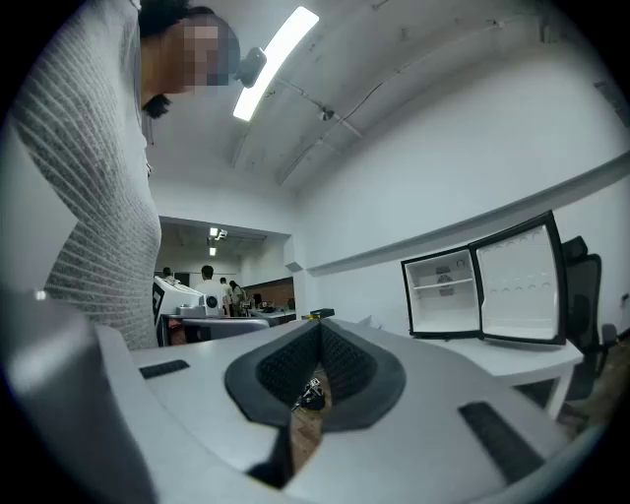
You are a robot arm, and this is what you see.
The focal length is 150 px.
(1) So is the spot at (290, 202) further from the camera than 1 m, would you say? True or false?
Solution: True.
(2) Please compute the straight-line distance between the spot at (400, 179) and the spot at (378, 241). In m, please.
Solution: 0.75
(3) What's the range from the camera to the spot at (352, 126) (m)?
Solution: 1.77
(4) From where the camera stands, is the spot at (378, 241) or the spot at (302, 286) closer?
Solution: spot at (378, 241)
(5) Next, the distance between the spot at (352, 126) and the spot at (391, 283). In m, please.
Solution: 2.19
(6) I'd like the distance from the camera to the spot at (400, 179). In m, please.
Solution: 1.46
